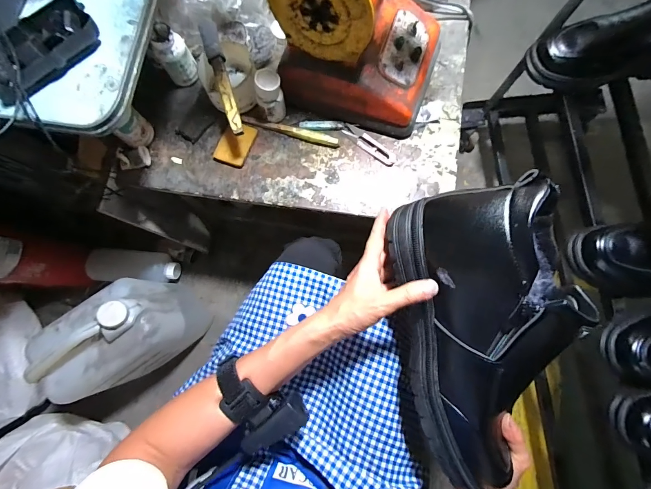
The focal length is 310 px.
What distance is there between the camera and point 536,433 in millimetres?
769

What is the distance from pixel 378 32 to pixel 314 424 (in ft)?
1.80

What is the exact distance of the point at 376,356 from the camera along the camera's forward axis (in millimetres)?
377

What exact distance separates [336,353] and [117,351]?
0.42 m

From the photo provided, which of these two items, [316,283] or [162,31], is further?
[162,31]

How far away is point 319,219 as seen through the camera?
844mm

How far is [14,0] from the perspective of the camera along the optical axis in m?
0.32

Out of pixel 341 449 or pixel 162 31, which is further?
pixel 162 31

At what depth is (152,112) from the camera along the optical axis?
1.690 feet

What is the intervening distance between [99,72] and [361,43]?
0.30 m

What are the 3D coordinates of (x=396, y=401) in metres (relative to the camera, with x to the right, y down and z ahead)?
(0.085, 0.188, 0.372)

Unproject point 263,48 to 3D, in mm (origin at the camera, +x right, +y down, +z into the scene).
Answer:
(-108, -337, 534)

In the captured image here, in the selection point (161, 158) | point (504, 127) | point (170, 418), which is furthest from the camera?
point (504, 127)

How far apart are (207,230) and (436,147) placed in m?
0.58

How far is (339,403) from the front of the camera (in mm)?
386

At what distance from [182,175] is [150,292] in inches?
10.01

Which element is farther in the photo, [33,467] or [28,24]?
[33,467]

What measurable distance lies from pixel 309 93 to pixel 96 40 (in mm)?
273

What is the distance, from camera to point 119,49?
334 mm

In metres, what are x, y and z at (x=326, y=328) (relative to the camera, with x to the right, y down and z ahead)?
(0.001, 0.081, 0.300)

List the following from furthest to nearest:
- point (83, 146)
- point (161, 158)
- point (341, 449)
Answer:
1. point (161, 158)
2. point (83, 146)
3. point (341, 449)

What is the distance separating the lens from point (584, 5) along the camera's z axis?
0.96 meters

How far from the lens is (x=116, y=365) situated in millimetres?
564
